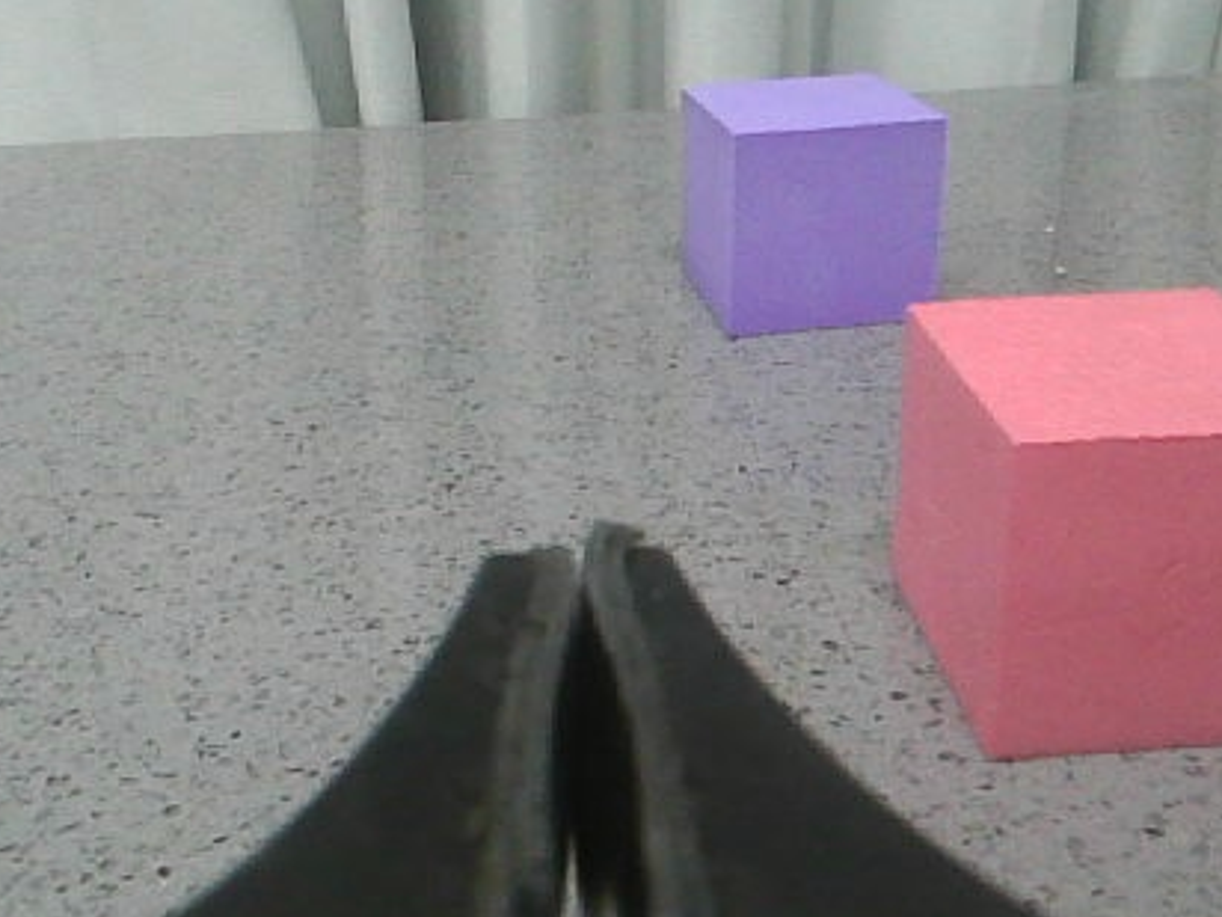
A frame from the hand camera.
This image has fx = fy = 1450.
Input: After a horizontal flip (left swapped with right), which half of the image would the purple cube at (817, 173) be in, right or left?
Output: Left
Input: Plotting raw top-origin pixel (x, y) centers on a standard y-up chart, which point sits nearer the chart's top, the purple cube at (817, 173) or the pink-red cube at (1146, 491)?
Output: The pink-red cube
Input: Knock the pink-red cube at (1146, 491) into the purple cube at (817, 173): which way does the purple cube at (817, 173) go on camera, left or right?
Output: Left
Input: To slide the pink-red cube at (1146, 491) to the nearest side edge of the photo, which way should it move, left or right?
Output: Right
